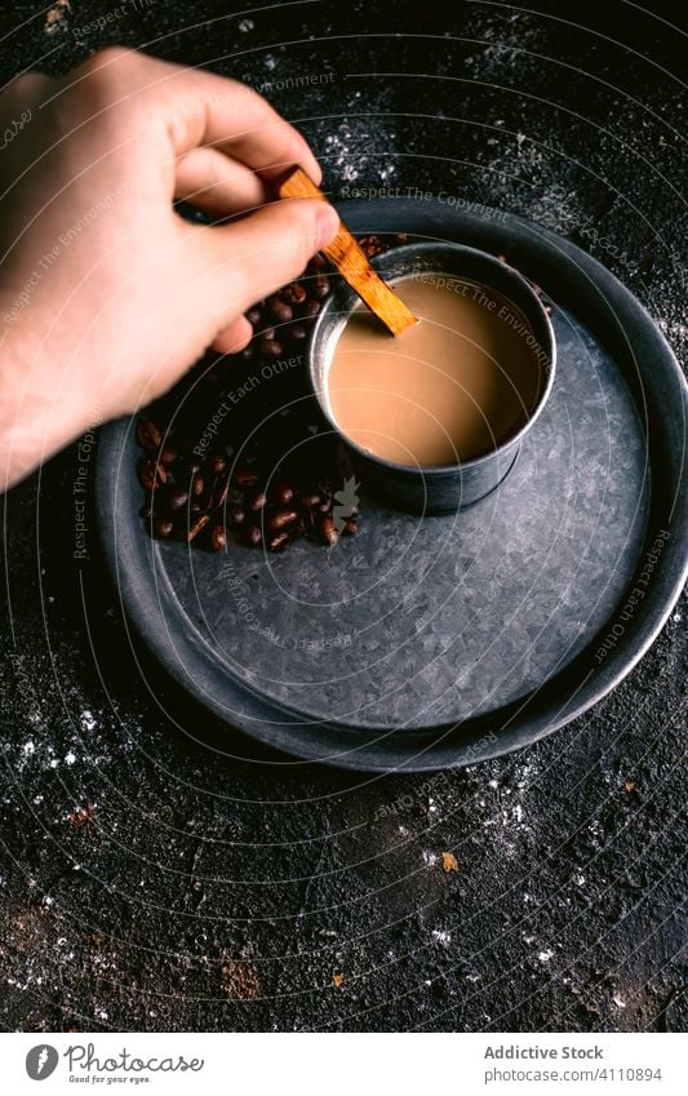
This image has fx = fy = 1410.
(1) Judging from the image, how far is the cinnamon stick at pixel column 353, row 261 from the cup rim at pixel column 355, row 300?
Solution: 1.3 cm
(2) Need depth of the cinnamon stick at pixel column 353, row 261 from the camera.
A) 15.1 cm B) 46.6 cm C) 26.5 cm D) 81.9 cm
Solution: B) 46.6 cm
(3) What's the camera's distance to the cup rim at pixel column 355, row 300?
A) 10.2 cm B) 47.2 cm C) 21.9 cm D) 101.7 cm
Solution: B) 47.2 cm
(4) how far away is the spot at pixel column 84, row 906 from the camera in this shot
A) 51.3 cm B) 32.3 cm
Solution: A) 51.3 cm
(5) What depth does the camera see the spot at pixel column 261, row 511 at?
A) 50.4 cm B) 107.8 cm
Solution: A) 50.4 cm
